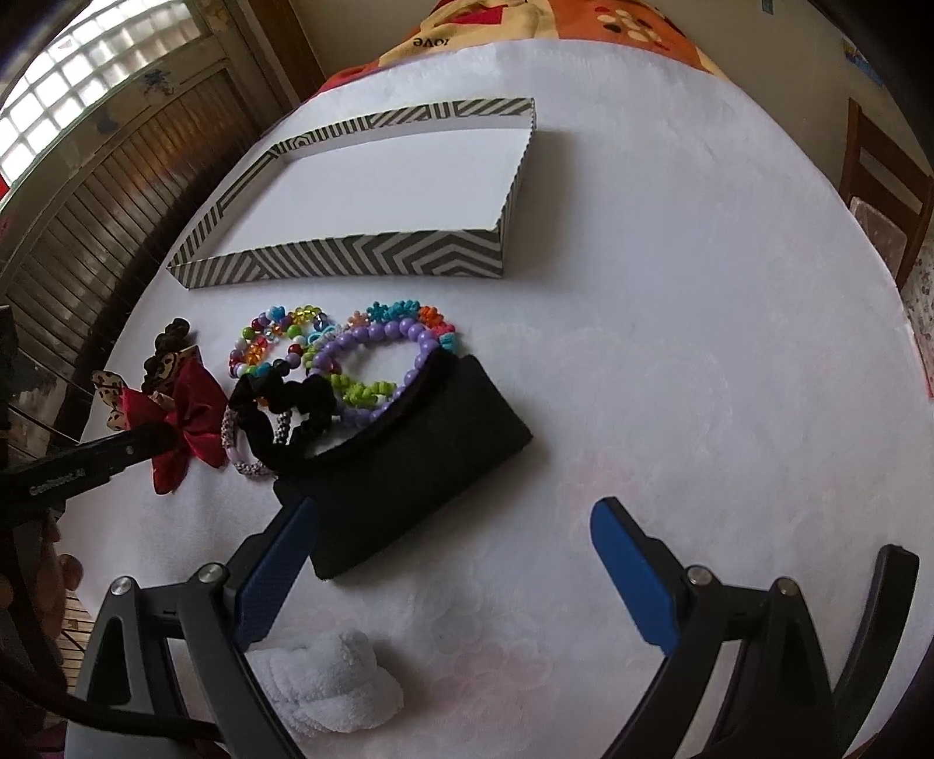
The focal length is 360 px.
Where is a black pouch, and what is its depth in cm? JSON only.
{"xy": [421, 467], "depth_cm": 13.1}
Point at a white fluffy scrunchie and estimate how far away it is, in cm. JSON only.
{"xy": [327, 683], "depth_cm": 9.4}
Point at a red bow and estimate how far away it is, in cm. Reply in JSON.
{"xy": [180, 421], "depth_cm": 18.4}
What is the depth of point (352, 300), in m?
0.21
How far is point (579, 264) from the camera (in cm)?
19.0
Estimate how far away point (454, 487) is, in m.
0.13
